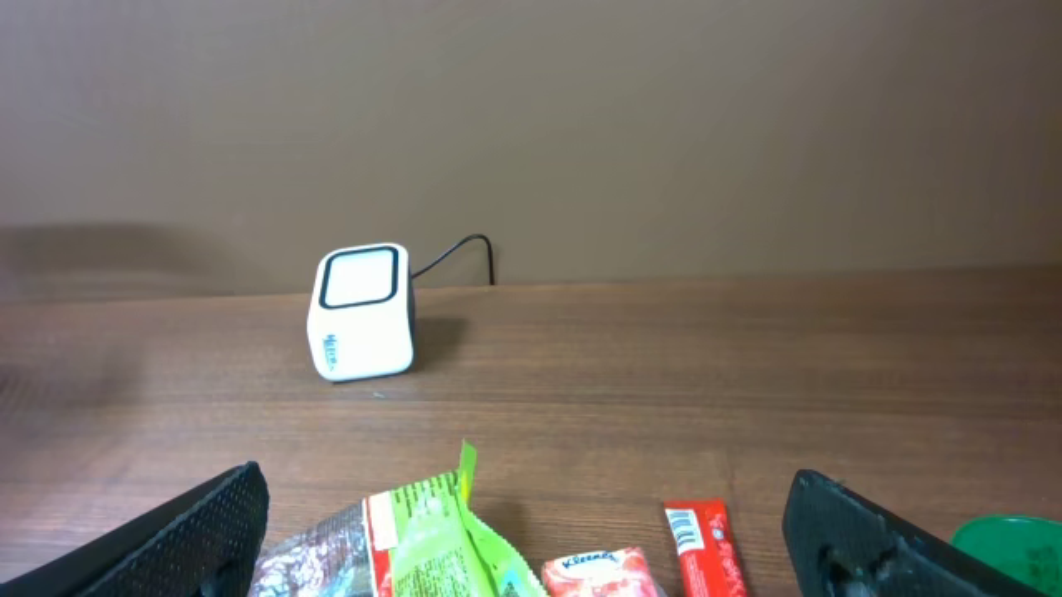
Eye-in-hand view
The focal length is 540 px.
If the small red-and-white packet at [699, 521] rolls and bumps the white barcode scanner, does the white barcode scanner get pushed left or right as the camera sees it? left
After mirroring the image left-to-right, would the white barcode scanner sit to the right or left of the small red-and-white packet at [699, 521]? right
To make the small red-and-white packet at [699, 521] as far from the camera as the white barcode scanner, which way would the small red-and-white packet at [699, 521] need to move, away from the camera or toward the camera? away from the camera
